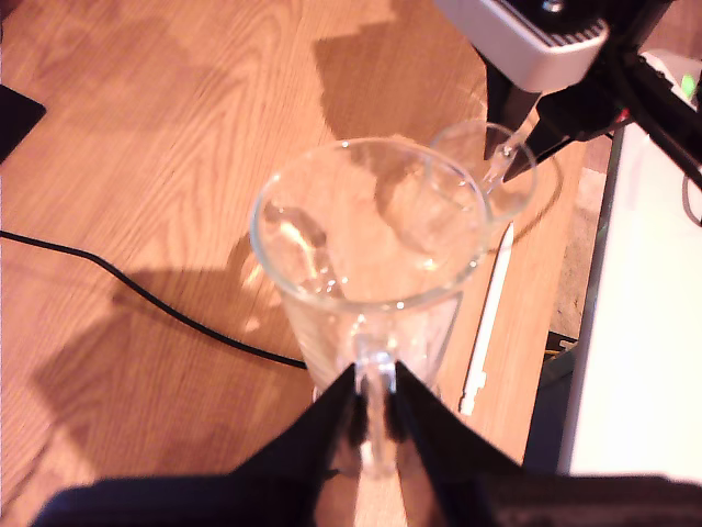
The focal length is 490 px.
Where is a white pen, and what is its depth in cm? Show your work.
Location: (476, 378)
Edge pixels: (467, 414), (513, 228)
Apparent size = sqrt((513 - 467)^2 + (414 - 228)^2) = 192 px
True size ≈ 14.6 cm
Distance from the camera = focal length * true size / apparent size = 490 * 14.6 / 192 = 37.3 cm
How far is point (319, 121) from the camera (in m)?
0.402
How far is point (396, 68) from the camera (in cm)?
42.5
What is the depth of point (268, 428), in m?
0.323
